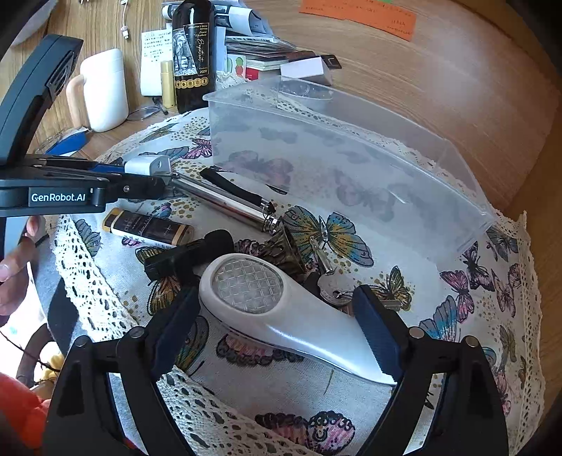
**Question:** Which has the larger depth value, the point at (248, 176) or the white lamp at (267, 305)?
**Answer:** the point at (248, 176)

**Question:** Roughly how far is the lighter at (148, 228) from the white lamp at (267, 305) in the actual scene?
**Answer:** about 10.2 cm

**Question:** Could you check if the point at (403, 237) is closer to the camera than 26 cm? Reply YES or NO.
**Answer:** YES

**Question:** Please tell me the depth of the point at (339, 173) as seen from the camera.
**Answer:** about 15.1 cm

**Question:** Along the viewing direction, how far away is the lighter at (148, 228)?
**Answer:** about 13.5 cm

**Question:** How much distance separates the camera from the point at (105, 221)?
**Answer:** about 13.1 cm

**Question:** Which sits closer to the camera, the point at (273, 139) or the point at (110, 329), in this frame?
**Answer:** the point at (110, 329)

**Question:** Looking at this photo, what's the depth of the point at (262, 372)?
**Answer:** about 9.8 cm

